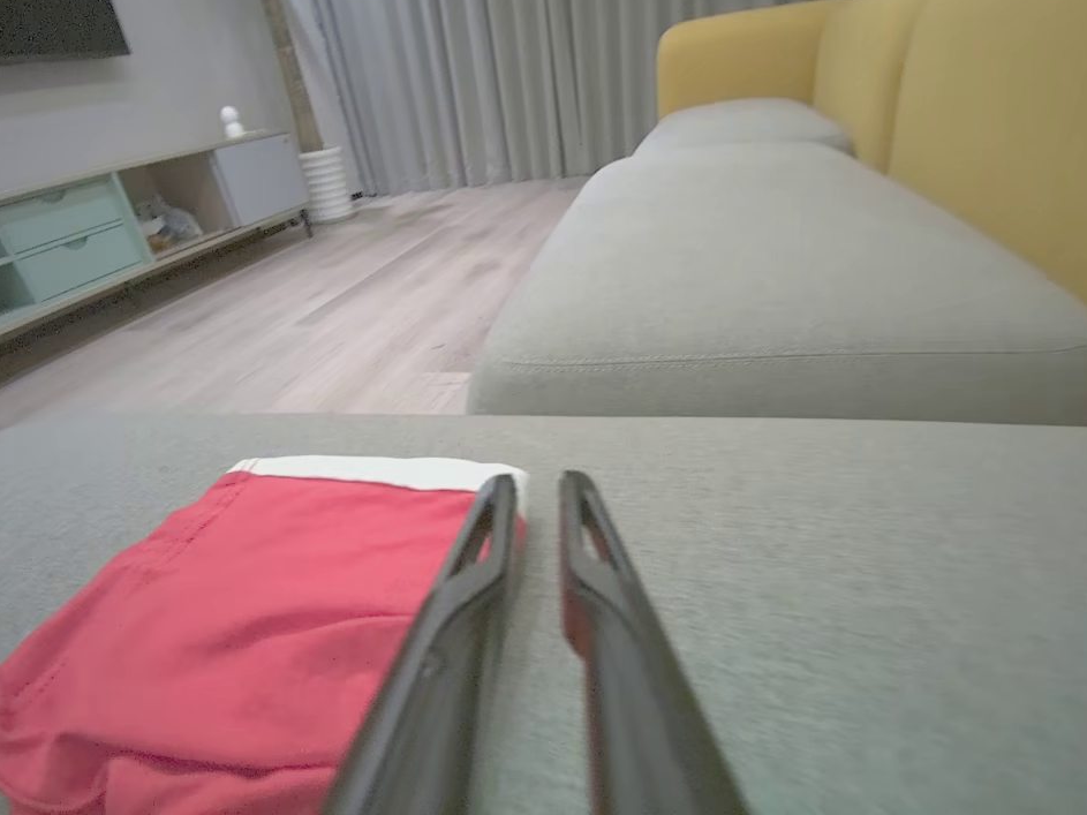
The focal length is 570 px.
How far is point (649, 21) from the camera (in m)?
2.88
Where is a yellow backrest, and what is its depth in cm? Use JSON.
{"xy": [1080, 121], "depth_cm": 53.3}
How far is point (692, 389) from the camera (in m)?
0.47
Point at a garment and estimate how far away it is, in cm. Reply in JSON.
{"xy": [179, 697], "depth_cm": 15.2}
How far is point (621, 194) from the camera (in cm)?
92.2
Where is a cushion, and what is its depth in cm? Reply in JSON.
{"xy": [753, 286], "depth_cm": 51.4}
